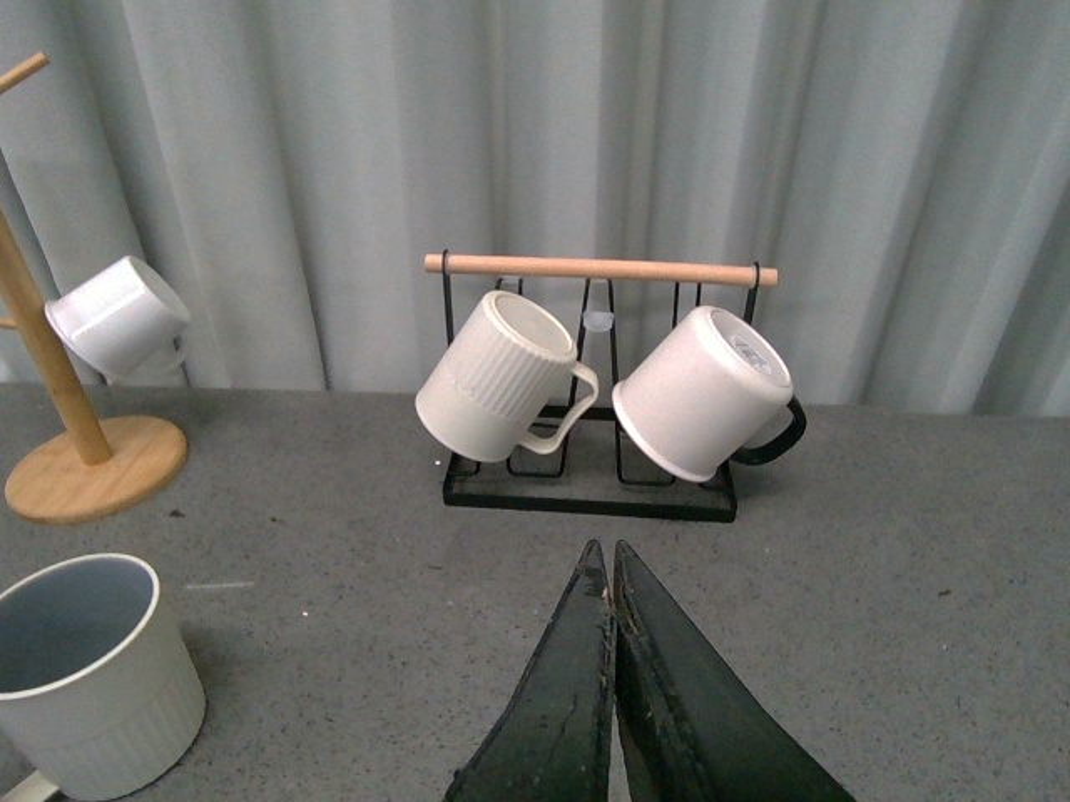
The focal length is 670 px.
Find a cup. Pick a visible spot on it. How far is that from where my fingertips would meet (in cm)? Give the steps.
Where the fingertips would meet: pixel (588, 558), depth ≈ 10.0 cm
Cup: pixel (504, 366), depth ≈ 42.9 cm
Forward = object depth − fingertip depth = 42.9 − 10.0 = 32.9 cm
Right of the fingertips ≈ -2.9 cm
Down from the fingertips ≈ -5.0 cm
Total distance = √(forward² + right² + down²) = √(32.9² + (-2.9)² + (-5.0)²) = 33.4 cm
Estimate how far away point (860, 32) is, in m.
0.50
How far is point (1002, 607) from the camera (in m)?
0.43
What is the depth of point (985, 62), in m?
0.51
